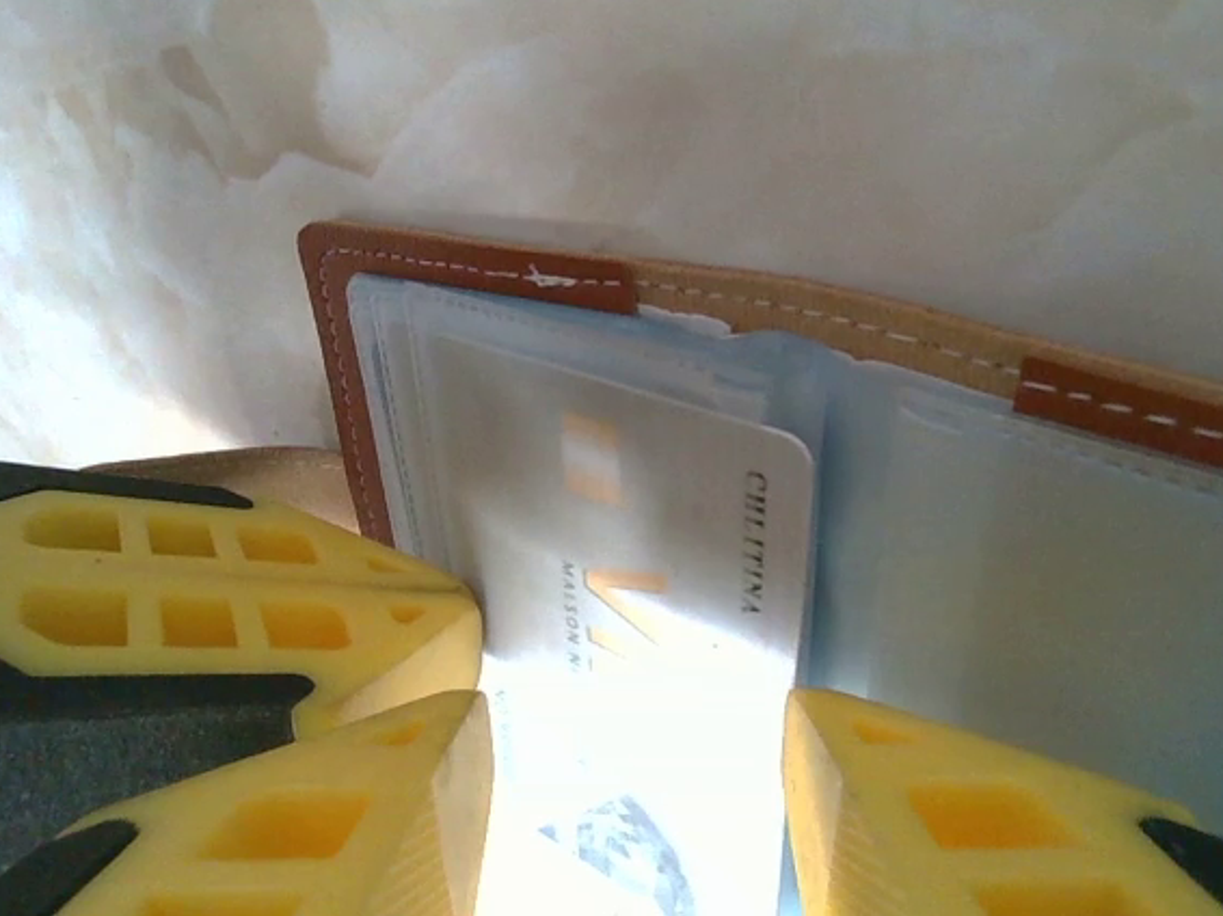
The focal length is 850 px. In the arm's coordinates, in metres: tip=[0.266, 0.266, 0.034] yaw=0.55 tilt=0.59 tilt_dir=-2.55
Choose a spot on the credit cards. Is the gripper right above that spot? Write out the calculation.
Credit cards: at (612, 508)
Spot straight below the gripper: (694, 663)
Offset right in the image ≈ -0.013 m
Offset up in the image ≈ 0.016 m
Image right, in the arm's axes = (cos(yaw), sin(yaw)) = (cos(0.55), sin(0.55)) = (0.853, 0.523)
Image up, in the arm's axes = (-sin(yaw), cos(yaw)) = (-0.523, 0.853)
Move = offset right × image right + offset up × image up = -0.013 × (0.853, 0.523) + 0.016 × (-0.523, 0.853) = (-0.019, 0.007) m
Goal = tip + move = (0.266, 0.266) + (-0.019, 0.007) = (0.247, 0.273) m
Distance to move = √((-0.019)² + 0.007²) = 0.02025 m
Lined up (within 0.02 m)? 0.02025 ≥ 0.02, so no
